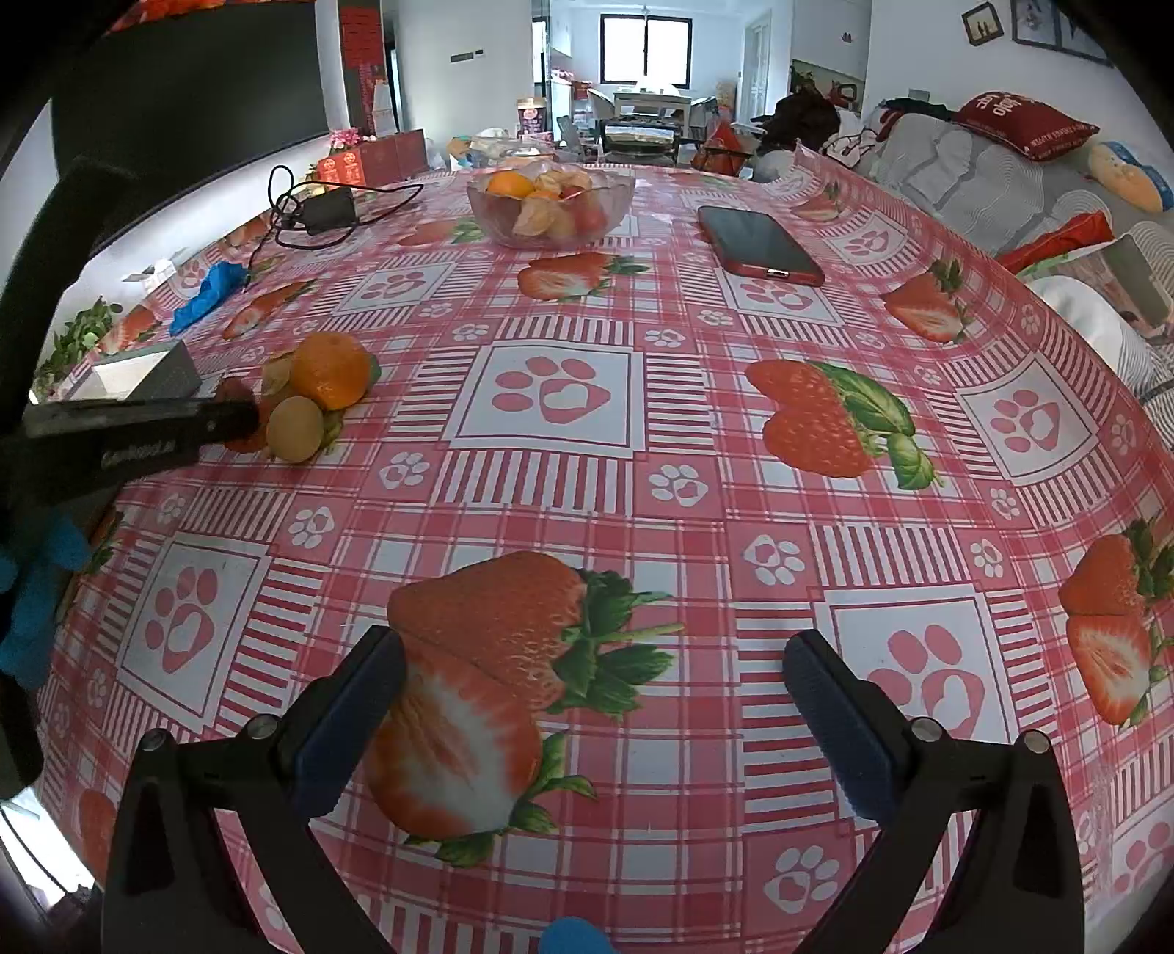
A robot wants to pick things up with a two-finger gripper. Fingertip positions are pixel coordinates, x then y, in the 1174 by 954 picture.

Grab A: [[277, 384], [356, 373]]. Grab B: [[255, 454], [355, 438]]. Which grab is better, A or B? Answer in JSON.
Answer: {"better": "B", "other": "misses"}

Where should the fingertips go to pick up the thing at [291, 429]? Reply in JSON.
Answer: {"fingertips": [[249, 443], [368, 445]]}

